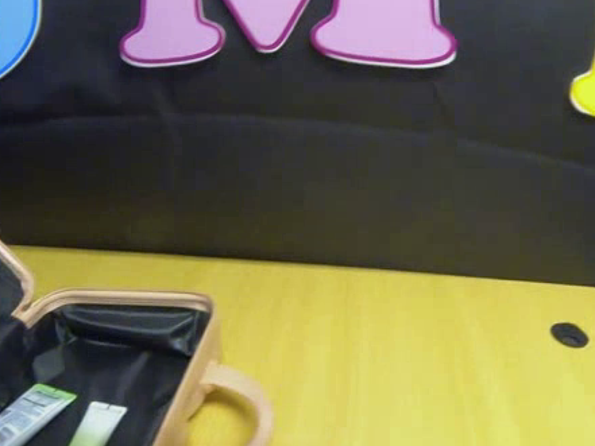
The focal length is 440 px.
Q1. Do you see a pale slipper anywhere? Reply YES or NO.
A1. NO

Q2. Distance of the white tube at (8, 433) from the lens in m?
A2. 0.289 metres

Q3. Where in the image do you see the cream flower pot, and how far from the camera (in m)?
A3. I'd need a view that shows the cream flower pot, and this one doesn't.

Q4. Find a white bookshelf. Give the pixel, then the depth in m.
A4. I don't see a white bookshelf.

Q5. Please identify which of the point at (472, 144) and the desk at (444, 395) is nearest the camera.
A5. the desk at (444, 395)

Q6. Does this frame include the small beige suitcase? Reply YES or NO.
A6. YES

